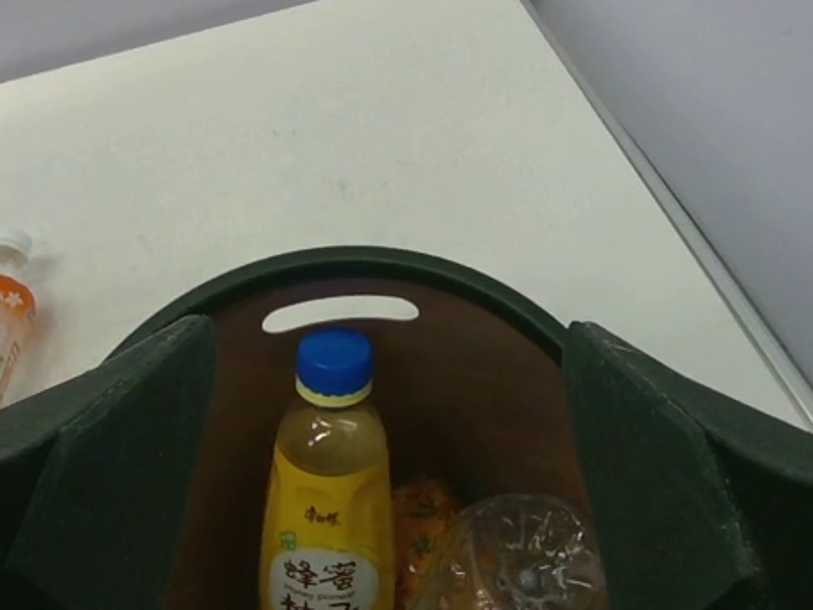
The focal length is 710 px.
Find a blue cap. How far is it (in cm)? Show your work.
Location: (336, 357)
Opposite edges: (298, 362), (372, 362)
Size in the image = 372 - 298 = 74 px
Actual size ~ 2.9 cm
Depth = focal length * actual size / size in the image = 710 * 2.9 / 74 = 27.8 cm
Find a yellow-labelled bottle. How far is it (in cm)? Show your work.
Location: (327, 528)
Opposite edges: (267, 503), (389, 506)
Size in the image = sqrt((389 - 267)**2 + (506 - 503)**2) = 122 px
Actual size ~ 5.2 cm
Depth = focal length * actual size / size in the image = 710 * 5.2 / 122 = 30.3 cm
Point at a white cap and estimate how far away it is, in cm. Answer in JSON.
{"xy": [13, 239], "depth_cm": 53.9}
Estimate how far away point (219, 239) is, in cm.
56.5
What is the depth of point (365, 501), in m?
0.293
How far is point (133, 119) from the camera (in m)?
0.647
